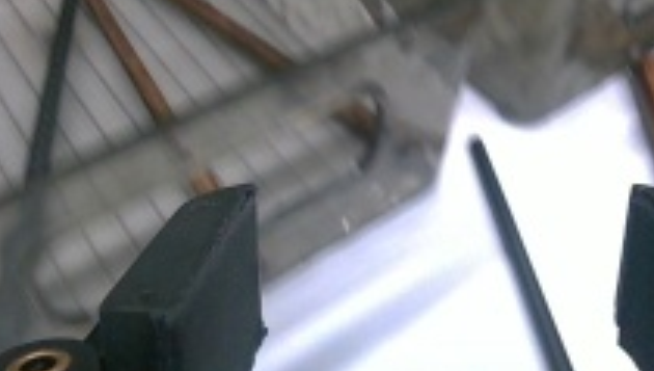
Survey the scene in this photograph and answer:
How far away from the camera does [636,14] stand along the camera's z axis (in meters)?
0.22

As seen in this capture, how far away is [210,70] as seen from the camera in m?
0.24

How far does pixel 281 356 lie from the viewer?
0.18m

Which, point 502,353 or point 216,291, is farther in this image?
point 502,353

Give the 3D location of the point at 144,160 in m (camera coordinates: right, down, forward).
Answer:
(-0.033, -0.004, 0.125)

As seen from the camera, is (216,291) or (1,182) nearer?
(216,291)

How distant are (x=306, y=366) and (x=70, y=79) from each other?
13.3 centimetres

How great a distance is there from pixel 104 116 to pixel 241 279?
0.16 m

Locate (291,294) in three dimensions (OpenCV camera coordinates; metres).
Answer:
(-0.010, 0.031, 0.191)

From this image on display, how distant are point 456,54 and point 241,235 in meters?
0.10

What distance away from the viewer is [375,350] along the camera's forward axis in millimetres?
181

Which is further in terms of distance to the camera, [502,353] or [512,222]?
[512,222]

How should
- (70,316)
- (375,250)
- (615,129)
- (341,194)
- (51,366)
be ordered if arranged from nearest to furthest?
1. (51,366)
2. (70,316)
3. (341,194)
4. (375,250)
5. (615,129)

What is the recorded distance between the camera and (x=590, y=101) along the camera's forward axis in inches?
9.43

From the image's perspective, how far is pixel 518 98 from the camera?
0.22 meters

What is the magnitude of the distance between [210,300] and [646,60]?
215mm

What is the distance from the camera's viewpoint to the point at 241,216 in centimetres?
9.2

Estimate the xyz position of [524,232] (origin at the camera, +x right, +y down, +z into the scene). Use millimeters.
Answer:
(61, 14, 205)

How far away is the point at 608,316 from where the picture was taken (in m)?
0.19

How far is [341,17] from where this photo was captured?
22.2 centimetres

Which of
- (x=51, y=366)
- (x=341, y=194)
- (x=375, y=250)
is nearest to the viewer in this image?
(x=51, y=366)

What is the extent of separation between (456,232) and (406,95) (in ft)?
0.19
